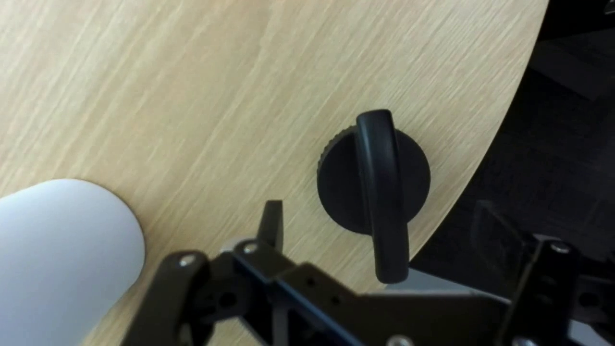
depth from camera for the handle @ (382, 192)
No need to be exact.
about 17 cm
How far away does the dark floor @ (543, 158) sit from the point where this was shot? No need to be exact.
about 101 cm
Looking at this photo, would you say the point at (339, 328) is nearer to the camera than the point at (473, 236)? True or false?
true
how far is the dark floor @ (543, 158) from the handle @ (382, 192) in real life
No need to be exact.
about 105 cm
Is the point at (587, 81) or the point at (206, 51) the nearer one?
the point at (206, 51)
